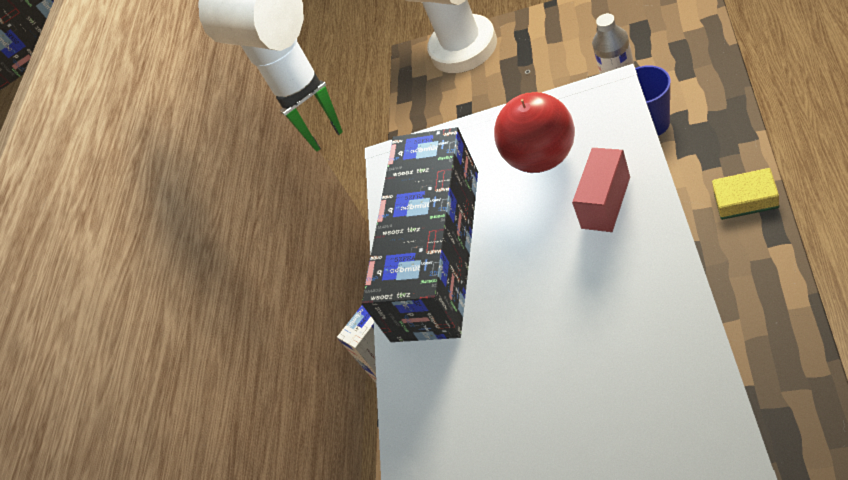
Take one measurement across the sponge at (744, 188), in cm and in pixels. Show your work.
Actual size ≈ 6.1 cm
Edge pixels: (742, 174), (750, 213)
Size in the image = √((750 − 742)² + (213 − 174)²) = 40 px
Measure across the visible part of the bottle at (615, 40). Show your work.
Actual size ≈ 5.8 cm
Edge pixels: (593, 46), (627, 37)
Size in the image = √((627 − 593)² + (46 − 37)²) = 35 px
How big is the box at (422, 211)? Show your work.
Actual size ≈ 21.1 cm
Edge pixels: (409, 340), (431, 131)
Size in the image = √((431 − 409)² + (340 − 131)²) = 210 px
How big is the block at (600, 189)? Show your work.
Actual size ≈ 7.8 cm
Edge pixels: (588, 229), (614, 149)
Size in the image = √((614 − 588)² + (229 − 149)²) = 84 px
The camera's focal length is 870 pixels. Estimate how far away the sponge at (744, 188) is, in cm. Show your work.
Depth = focal length × actual size / size in the image = 870 × 6.1 / 40 = 132.7 cm
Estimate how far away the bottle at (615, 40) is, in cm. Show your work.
Depth = focal length × actual size / size in the image = 870 × 5.8 / 35 = 144.2 cm
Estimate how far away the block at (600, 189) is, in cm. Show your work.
Depth = focal length × actual size / size in the image = 870 × 7.8 / 84 = 80.8 cm
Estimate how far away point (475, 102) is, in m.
1.661
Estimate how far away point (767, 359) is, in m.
1.175
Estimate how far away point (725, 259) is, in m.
1.284
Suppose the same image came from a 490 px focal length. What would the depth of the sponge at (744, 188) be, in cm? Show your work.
Depth = focal length × actual size / size in the image = 490 × 6.1 / 40 = 74.7 cm
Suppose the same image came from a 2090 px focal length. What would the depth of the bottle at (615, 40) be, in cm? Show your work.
Depth = focal length × actual size / size in the image = 2090 × 5.8 / 35 = 346.3 cm
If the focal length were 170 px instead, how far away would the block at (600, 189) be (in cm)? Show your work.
Depth = focal length × actual size / size in the image = 170 × 7.8 / 84 = 15.8 cm
